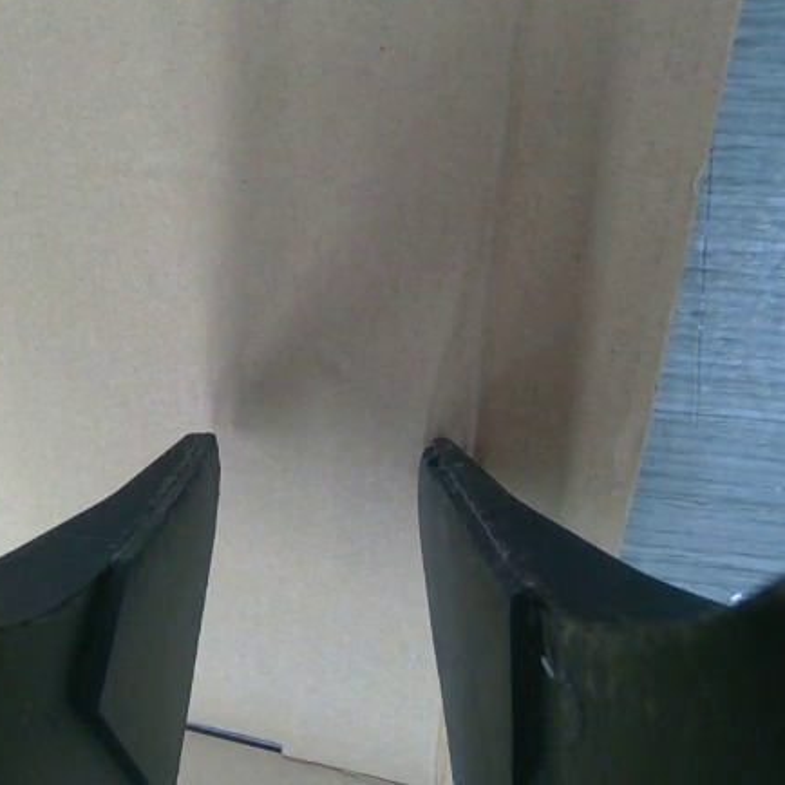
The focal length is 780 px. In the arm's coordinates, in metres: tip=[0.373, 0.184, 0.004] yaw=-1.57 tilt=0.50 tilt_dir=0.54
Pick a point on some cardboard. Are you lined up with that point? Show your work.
Cardboard: pixel (237, 178)
Going straight down, the gripper lands at: (316, 446)
Error right in the image ≈ -0.012 m
Error up in the image ≈ 0.053 m
Image right, in the arm's axes = (cos(yaw), sin(yaw)) = (cos(-1.57), sin(-1.57)) = (0.001, -1.000)
Image up, in the arm's axes = (-sin(yaw), cos(yaw)) = (1.000, 0.001)
Move = error right × image right + error up × image up = -0.012 × (0.001, -1.000) + 0.053 × (1.000, 0.001) = (0.053, 0.012) m
New position = tip + move = (0.373, 0.184) + (0.053, 0.012) = (0.426, 0.196) m
Distance to move = √(0.053² + 0.012²) = 0.054 m
Lined up (within 0.02 m)? 0.054 ≥ 0.02, so no
